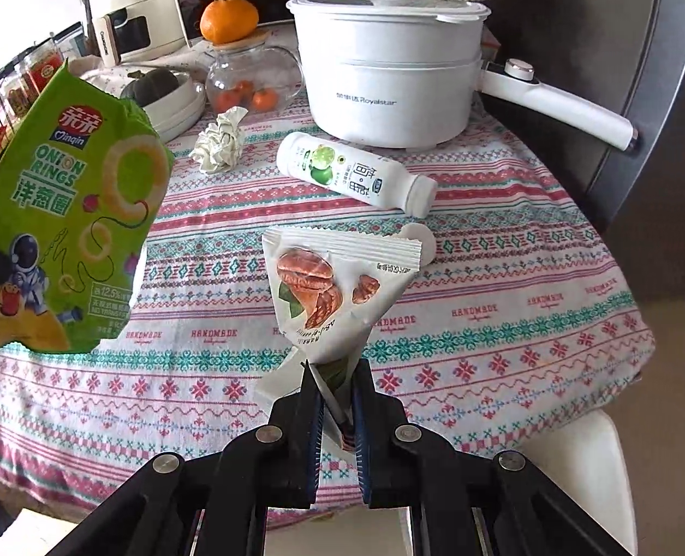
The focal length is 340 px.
**What's the length of the vector from pixel <246, 378> to pixel <435, 189> in centimetres? No need to be exact. Reply in plain English.**
Just about 23 centimeters.

**What depth does the camera see pixel <218, 473> at in centimetres? No need to be exact. Reply in plain English.**
6 centimeters or so.

**I'm trying to figure out if pixel <526, 341> or pixel <411, 455> is closer to the camera. Which? Reply in plain English.**
Pixel <411, 455>, I think.

**I'm trying to figure out if pixel <246, 378> or pixel <297, 438> is closer to the camera. Which? Reply in plain English.**
Pixel <297, 438> is nearer.

**Estimate the distance between the camera and pixel <316, 265>. (Unit: centimetres) No need to be exact. Reply in plain English.**
The camera is 12 centimeters from pixel <316, 265>.

**Need depth of pixel <435, 189> from the camera. (Unit: centimetres) No need to be exact. Reply in plain English.**
About 29 centimeters from the camera.

